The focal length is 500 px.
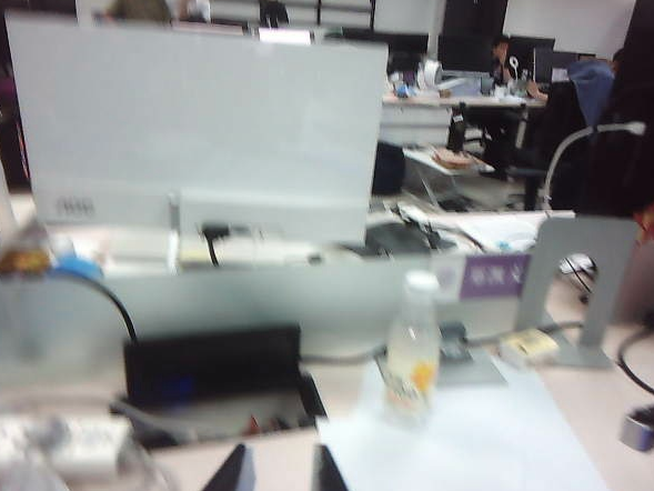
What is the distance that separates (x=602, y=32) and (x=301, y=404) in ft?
20.690

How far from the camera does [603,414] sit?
0.695m

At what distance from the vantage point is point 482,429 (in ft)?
2.141

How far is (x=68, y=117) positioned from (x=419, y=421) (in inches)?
26.27

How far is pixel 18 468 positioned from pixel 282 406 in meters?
0.303

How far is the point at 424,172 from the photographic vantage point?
14.256 ft

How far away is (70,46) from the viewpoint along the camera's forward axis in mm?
728

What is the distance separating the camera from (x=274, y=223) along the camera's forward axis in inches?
32.55

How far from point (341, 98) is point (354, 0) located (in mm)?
5016

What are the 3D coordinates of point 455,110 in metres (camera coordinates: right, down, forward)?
(1.175, -1.231, 4.608)

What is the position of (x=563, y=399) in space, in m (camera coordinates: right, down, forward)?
(0.339, 0.220, 0.721)

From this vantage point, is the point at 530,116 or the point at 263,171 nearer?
the point at 263,171

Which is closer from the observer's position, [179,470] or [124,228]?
[179,470]

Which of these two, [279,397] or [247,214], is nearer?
[279,397]

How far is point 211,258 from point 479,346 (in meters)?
0.456

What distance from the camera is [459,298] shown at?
0.794m

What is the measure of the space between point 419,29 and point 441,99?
145.1cm

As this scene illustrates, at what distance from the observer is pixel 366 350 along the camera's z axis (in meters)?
0.792

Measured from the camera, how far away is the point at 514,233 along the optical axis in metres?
1.303

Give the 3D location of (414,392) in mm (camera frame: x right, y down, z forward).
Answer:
(108, 182, 621)

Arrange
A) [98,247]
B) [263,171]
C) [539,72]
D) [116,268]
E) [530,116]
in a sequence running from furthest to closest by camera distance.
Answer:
[539,72] > [530,116] > [98,247] > [116,268] > [263,171]

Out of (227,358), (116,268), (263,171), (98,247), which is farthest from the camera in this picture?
(98,247)

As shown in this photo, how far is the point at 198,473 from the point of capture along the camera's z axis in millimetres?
561
